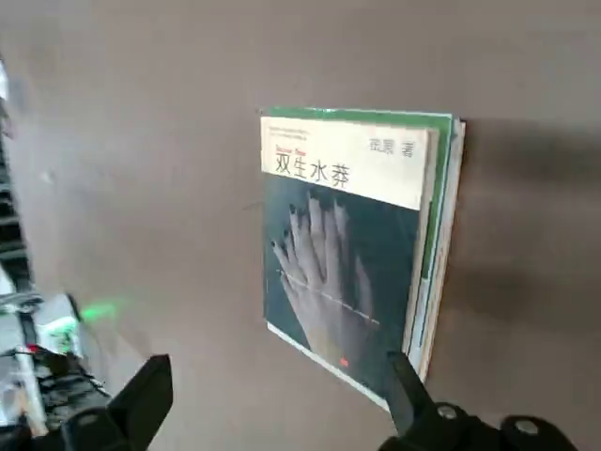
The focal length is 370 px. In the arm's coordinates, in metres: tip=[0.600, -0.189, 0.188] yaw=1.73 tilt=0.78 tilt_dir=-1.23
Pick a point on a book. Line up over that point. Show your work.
Book: at (352, 244)
Spot straight below the gripper: (434, 266)
Offset right in the image: about -0.060 m
Offset up in the image: about 0.008 m
Image right, in the arm's axes = (cos(yaw), sin(yaw)) = (cos(1.73), sin(1.73)) = (-0.159, 0.987)
Image up, in the arm's axes = (-sin(yaw), cos(yaw)) = (-0.987, -0.159)
Move = offset right * image right + offset up * image up = -0.060 * (-0.159, 0.987) + 0.008 * (-0.987, -0.159) = (0.002, -0.060) m
Target = tip + move = (0.600, -0.189) + (0.002, -0.060) = (0.602, -0.249) m
Length of the move = sqrt(0.002^2 + (-0.060)^2) = 0.060 m
Lined up before the move (within 0.02 m)? 0.060 >= 0.02, so no
